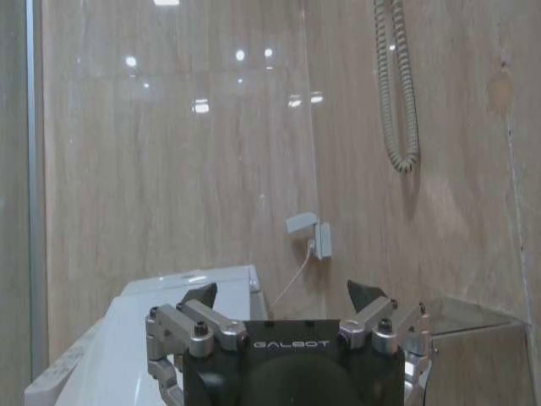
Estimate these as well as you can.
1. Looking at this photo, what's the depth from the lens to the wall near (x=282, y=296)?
Approx. 105.2 centimetres.
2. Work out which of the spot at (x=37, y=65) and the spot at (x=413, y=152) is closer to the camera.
The spot at (x=413, y=152).
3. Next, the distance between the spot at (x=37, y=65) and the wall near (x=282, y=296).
Approx. 115.2 centimetres.
